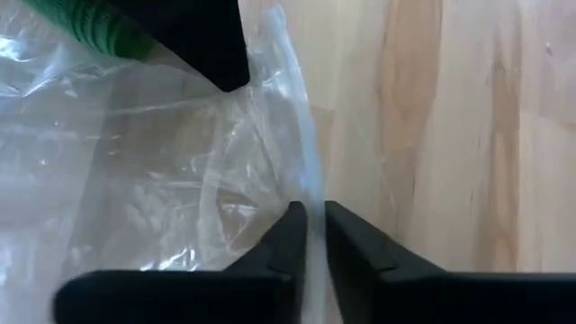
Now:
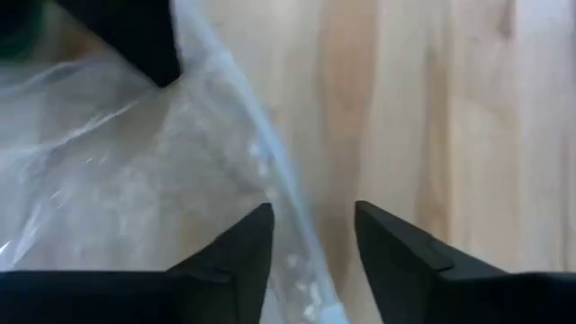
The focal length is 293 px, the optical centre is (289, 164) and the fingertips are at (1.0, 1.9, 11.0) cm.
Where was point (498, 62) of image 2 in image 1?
[572, 74]
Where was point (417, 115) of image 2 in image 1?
[480, 128]
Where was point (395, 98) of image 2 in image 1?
[456, 109]
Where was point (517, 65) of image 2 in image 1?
out of view
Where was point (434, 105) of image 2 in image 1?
[499, 118]
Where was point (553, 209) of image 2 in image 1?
out of view
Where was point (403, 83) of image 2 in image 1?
[466, 93]
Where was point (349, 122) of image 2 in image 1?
[407, 132]
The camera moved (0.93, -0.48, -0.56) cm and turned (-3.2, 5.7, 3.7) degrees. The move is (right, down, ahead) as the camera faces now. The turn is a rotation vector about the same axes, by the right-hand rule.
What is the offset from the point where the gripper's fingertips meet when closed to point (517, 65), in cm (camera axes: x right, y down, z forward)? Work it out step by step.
Match in image 1: out of view, so can't triangulate
Estimated depth ≈ 16.5 cm
Right of the camera ≈ 13.1 cm
Down from the camera ≈ -5.7 cm
From the fingertips = (right, down, depth) − fingertips = (13.1, -5.7, 16.5) − (1.0, 1.9, 11.0) = (12.1, -7.6, 5.5) cm
Between the fingers? no
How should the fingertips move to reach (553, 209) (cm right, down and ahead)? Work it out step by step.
Match in image 1: out of view, so can't triangulate
Estimated depth ≈ 16.1 cm
Right of the camera ≈ 14.7 cm
Down from the camera ≈ 2.5 cm
From the fingertips = (right, down, depth) − fingertips = (14.7, 2.5, 16.1) − (1.0, 1.9, 11.0) = (13.7, 0.6, 5.1) cm
Between the fingers? no
